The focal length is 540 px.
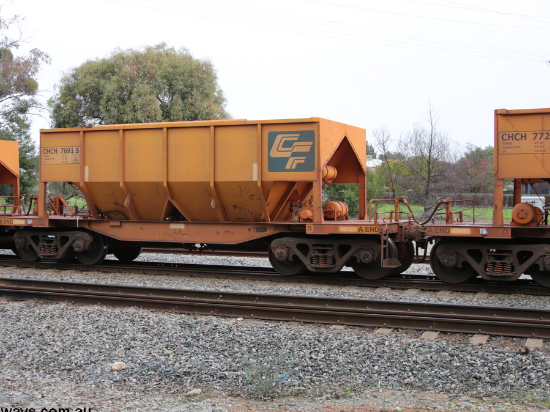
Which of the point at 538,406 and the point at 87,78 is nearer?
the point at 538,406

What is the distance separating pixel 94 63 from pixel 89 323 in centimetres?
3205

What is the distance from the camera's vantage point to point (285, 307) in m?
8.07

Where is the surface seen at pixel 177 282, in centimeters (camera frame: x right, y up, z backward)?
(-198, -155, -1108)

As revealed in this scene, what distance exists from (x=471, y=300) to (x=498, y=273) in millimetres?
1036

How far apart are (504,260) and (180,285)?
238 inches

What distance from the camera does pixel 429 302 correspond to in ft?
26.5

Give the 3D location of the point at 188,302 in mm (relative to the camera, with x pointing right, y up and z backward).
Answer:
(-1325, -1476, -8372)

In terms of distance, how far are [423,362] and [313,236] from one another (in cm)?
508

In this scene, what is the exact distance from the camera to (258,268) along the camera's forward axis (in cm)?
1260

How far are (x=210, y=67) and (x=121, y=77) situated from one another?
5.80m

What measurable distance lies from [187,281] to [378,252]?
3.89 meters

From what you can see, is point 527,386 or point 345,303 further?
point 345,303

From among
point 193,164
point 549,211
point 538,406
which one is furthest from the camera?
point 193,164

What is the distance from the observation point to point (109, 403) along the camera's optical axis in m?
5.42

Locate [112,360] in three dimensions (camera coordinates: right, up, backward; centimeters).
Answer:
(-195, -184, -654)

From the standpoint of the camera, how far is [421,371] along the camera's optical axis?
5.90 m

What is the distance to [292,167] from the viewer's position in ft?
36.3

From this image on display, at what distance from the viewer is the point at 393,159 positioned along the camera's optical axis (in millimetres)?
30044

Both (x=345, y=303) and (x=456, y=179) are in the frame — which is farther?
(x=456, y=179)

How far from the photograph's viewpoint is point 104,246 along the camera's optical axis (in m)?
13.0

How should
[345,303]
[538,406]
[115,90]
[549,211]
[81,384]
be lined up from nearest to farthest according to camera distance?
[538,406]
[81,384]
[345,303]
[549,211]
[115,90]

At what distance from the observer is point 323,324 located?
7528mm
